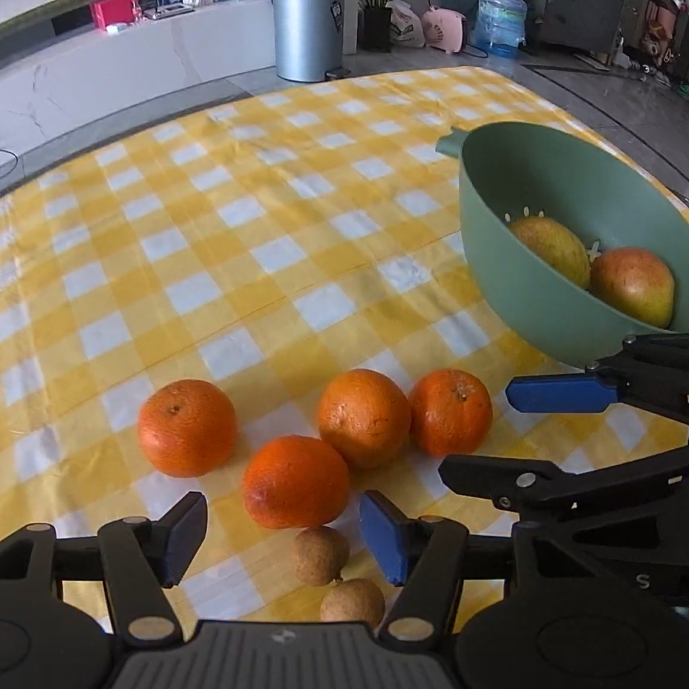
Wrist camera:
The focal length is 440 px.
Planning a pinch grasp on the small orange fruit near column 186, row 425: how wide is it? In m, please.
It measures about 0.046 metres.
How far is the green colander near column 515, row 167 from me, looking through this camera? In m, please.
It's roughly 0.267 metres from the lens.
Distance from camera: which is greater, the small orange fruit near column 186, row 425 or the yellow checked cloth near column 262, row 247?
The yellow checked cloth is farther.
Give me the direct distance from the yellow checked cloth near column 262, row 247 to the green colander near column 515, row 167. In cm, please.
~20.4 centimetres
